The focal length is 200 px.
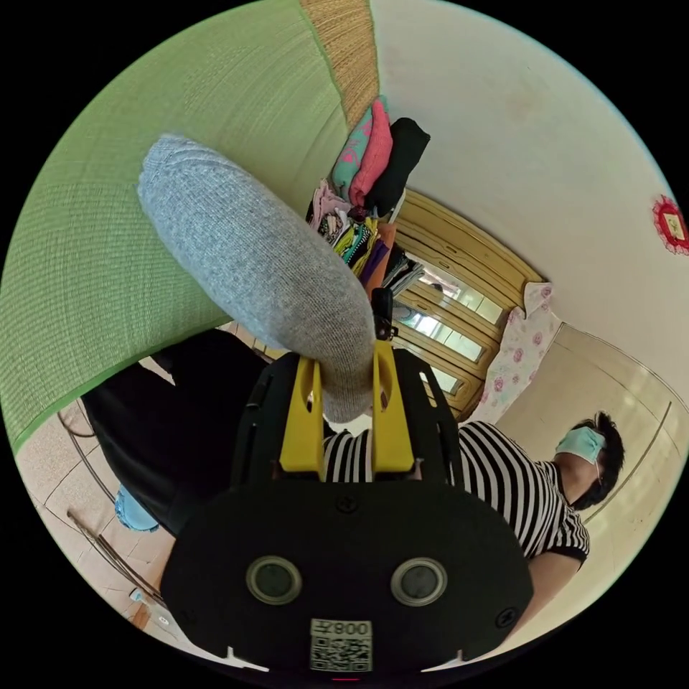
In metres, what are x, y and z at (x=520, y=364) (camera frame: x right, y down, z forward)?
(1.274, 0.097, 1.162)

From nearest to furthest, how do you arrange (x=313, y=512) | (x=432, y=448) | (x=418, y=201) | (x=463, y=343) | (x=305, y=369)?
1. (x=313, y=512)
2. (x=432, y=448)
3. (x=305, y=369)
4. (x=418, y=201)
5. (x=463, y=343)

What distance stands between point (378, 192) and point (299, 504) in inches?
26.39

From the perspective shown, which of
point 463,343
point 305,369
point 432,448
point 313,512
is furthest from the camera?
point 463,343

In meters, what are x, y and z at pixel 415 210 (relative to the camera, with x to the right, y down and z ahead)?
(0.384, -0.801, 0.949)

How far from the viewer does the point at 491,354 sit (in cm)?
125.3

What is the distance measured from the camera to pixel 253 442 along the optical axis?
7.1 centimetres

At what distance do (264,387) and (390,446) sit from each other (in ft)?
0.20

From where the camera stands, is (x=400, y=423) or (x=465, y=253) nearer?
(x=400, y=423)

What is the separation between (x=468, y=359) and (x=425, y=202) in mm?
1067

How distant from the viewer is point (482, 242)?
0.96m

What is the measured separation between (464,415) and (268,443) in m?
1.75

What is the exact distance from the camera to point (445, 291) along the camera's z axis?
1.13 m

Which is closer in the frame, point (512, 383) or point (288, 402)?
point (288, 402)

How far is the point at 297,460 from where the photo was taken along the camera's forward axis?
6.4cm

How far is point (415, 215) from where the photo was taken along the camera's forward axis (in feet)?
3.15

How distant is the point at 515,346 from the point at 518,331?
105 millimetres

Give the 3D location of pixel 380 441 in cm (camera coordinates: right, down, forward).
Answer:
(1.2, 3.3, 7.0)

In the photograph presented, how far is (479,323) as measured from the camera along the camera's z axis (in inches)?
46.69

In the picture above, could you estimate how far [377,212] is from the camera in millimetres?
603

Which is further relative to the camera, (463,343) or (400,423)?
(463,343)

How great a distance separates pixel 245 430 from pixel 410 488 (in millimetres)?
65

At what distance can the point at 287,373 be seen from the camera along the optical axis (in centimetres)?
9.7
